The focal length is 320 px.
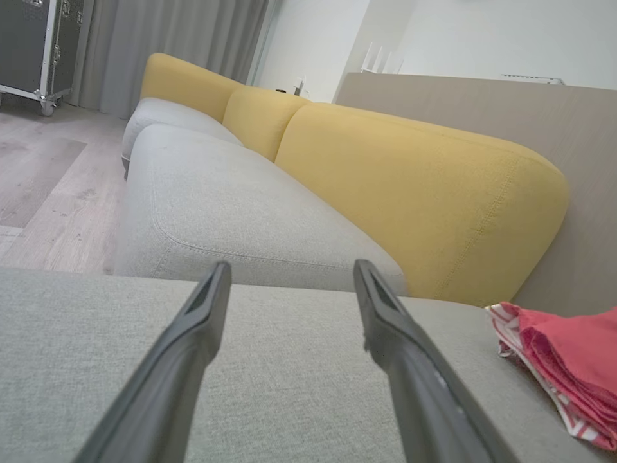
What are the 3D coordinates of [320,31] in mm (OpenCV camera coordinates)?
(74, -1296, 2074)

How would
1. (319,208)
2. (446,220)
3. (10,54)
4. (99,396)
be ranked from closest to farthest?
(99,396)
(446,220)
(319,208)
(10,54)

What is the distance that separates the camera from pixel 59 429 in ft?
0.418

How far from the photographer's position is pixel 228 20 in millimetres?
3008

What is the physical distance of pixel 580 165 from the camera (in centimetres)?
80.9

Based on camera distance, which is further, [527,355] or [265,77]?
[265,77]

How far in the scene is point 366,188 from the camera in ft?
3.158

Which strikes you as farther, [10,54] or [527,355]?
[10,54]

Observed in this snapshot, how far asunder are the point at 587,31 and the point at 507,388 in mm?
1318

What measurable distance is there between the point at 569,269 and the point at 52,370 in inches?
39.59

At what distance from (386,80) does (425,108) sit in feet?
1.059

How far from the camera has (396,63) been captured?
5.972 feet

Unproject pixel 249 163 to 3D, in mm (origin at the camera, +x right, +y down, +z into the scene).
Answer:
(-197, -226, 1050)

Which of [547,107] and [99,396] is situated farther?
[547,107]

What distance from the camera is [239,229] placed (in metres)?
0.521

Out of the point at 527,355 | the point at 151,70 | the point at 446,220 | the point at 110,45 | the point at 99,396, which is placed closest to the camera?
the point at 99,396

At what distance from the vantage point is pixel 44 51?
1.703 metres

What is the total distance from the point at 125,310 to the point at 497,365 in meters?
0.384

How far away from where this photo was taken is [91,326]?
194 millimetres

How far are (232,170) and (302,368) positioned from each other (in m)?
0.692

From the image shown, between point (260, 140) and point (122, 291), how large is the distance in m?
1.569

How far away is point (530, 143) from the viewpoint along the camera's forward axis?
0.917 meters

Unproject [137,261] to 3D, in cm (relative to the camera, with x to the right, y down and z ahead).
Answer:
(-26.1, 4.5, 46.0)
